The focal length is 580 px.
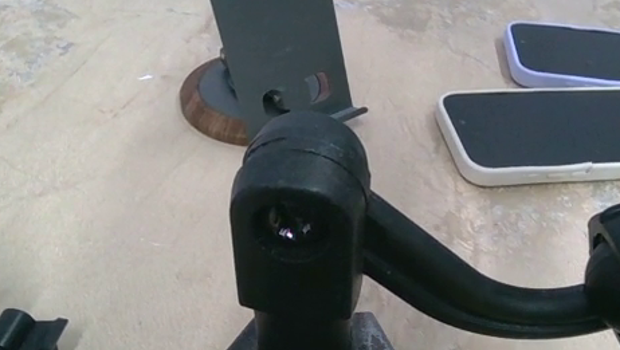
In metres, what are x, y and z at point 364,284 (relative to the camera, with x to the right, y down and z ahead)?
(0.024, 0.049, 0.253)

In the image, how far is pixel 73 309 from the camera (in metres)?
0.241

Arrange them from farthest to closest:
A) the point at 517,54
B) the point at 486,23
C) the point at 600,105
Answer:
1. the point at 486,23
2. the point at 517,54
3. the point at 600,105

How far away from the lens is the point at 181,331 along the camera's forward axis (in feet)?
0.764

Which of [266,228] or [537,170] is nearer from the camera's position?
[266,228]

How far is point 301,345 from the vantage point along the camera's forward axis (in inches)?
3.79

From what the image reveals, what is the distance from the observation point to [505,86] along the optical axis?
0.381 meters

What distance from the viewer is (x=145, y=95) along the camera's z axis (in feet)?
1.181

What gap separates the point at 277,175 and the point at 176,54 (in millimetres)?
336

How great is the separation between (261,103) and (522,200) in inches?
5.80

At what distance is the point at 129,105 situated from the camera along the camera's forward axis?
0.351 m

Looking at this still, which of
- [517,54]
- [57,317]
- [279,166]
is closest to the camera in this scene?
[279,166]

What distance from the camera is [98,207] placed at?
0.286m

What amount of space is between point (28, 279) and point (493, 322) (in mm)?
221

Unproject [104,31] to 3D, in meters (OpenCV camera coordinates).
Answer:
(-0.141, -0.097, 0.417)

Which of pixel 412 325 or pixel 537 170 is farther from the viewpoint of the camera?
pixel 537 170

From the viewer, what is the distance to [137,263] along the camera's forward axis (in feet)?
0.853

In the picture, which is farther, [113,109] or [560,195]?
[113,109]

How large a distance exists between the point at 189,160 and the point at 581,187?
0.702ft

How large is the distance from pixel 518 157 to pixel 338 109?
10.5 cm

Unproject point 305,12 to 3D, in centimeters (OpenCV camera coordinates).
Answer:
(-0.2, -8.4, 31.2)

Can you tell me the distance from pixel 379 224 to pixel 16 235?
9.27 inches

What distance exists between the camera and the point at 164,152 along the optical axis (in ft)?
1.051
